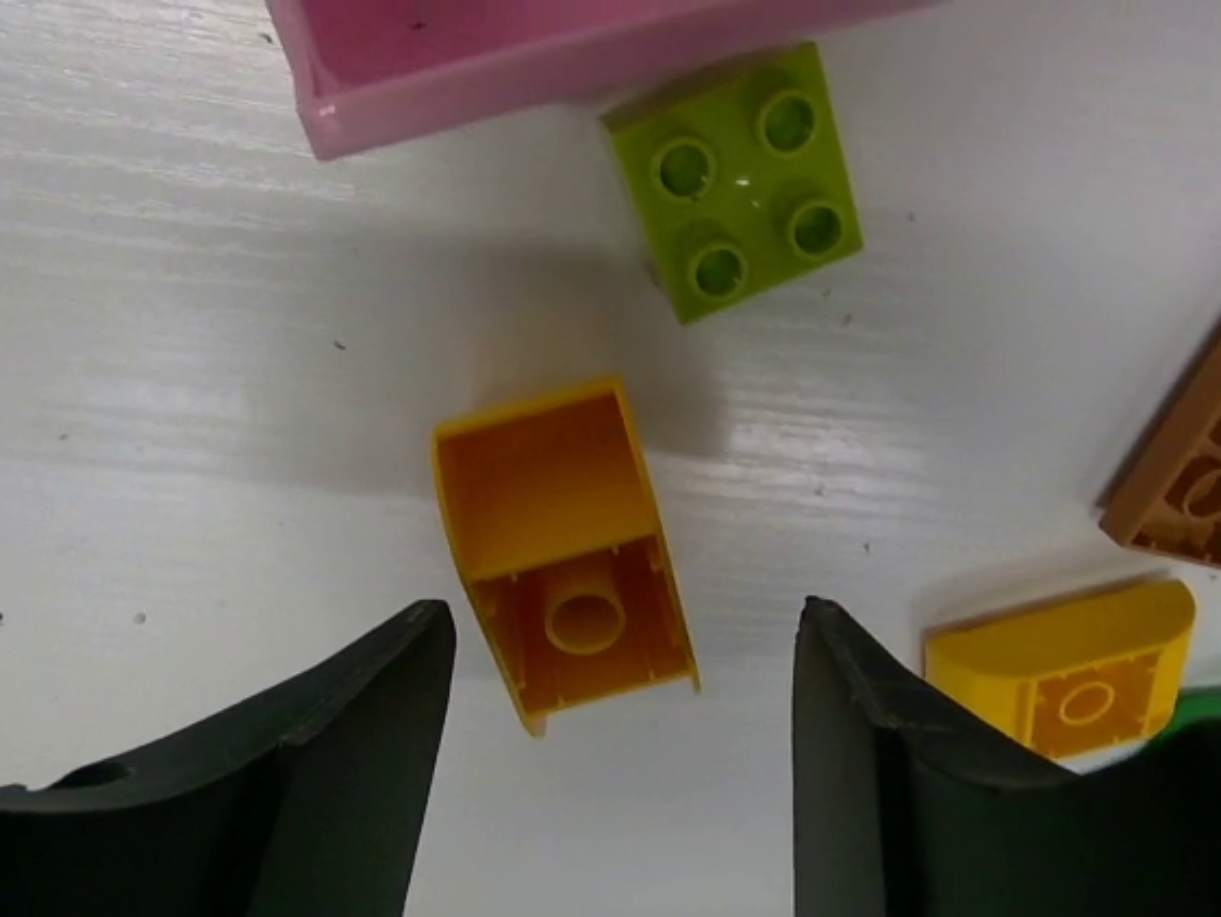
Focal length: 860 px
- Does the overturned orange-yellow lego near column 563, row 557 measure narrower than 1.2 cm? Answer yes or no.
- No
- To reach the overturned orange-yellow lego near column 563, row 557, which vertical direction in the picture must the lime green lego near column 737, row 179 travel?
- Down
